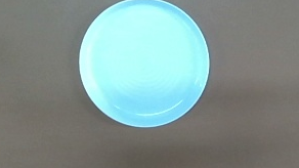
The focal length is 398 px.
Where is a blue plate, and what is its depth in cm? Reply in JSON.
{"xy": [144, 61], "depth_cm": 57.7}
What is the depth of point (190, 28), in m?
0.558
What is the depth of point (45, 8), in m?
0.556
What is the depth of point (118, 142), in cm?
61.0
